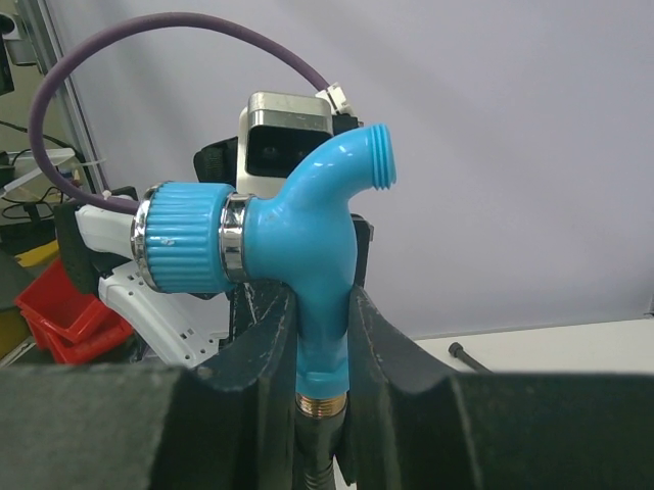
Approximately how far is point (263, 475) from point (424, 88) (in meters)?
0.65

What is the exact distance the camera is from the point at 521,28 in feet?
1.93

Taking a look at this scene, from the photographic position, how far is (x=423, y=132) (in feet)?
2.13

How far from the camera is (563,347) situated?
0.67 m

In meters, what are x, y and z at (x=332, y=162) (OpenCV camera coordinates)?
(0.001, -0.026, 0.118)

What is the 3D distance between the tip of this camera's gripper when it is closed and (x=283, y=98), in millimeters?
102

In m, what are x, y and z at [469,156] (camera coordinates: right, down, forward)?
(0.238, -0.157, 0.668)

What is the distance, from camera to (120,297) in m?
0.47

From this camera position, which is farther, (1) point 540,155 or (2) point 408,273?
(2) point 408,273

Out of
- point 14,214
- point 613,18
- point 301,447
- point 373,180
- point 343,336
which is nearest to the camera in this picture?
point 373,180

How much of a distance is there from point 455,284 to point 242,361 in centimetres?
73.9

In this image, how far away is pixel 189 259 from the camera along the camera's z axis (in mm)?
119

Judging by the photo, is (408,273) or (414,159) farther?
(408,273)

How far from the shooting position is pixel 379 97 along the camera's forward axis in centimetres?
62.8

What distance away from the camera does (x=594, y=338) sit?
681mm

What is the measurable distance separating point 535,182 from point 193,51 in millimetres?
599

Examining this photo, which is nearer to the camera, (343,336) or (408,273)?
(343,336)

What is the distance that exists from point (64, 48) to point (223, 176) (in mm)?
523

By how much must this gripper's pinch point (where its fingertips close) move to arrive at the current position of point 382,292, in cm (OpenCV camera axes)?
(10.7, 6.5, 62.7)

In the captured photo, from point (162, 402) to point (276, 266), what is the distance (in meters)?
0.09

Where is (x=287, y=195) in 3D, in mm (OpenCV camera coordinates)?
(-12, -17, 123)

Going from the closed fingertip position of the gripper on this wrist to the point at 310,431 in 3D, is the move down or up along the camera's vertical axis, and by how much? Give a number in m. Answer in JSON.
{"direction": "down", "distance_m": 0.053}

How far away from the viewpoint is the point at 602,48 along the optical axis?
600mm

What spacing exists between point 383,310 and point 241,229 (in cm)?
70.0

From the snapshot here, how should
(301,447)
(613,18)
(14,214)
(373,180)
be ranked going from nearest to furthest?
(373,180), (301,447), (613,18), (14,214)

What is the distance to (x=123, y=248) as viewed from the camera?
44.3cm

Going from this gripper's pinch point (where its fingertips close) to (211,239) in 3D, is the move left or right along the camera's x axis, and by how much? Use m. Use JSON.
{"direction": "left", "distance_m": 0.034}
